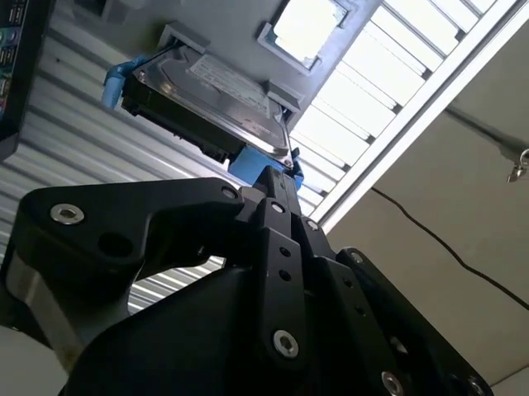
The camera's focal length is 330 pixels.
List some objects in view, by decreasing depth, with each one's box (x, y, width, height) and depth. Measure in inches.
- white slatted metal panel: [0, 0, 492, 312], 13.3 in
- gray mounting plate: [79, 0, 303, 130], 11.0 in
- hard drive: [122, 45, 171, 123], 7.1 in

